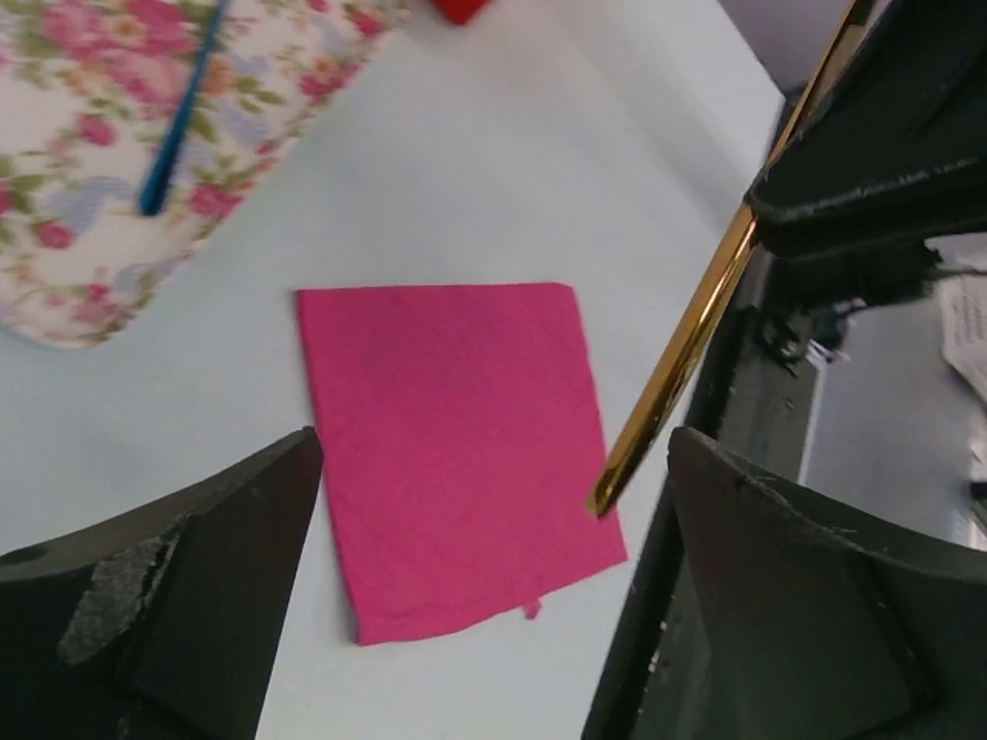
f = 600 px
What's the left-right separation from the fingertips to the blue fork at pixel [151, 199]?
Left 0.160 m.
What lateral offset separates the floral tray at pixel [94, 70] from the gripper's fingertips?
Left 0.185 m.
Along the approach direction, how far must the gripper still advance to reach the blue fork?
Roughly 0.160 m.
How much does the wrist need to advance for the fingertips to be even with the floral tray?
Roughly 0.204 m.
